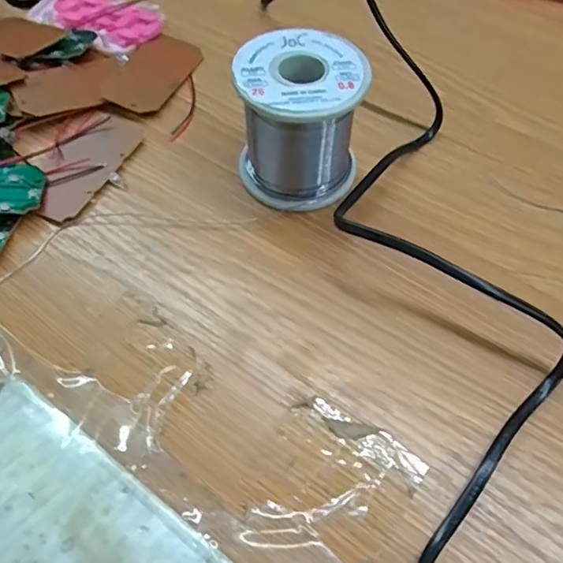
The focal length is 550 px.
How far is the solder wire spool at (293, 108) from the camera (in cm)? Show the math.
Edges: (301, 28), (301, 212)
True size ≈ 9.2 cm
Size in the image = 212 − 28 = 184 px
Depth = focal length × true size ÷ size in the image = 550 × 9.2 ÷ 184 = 27.5 cm
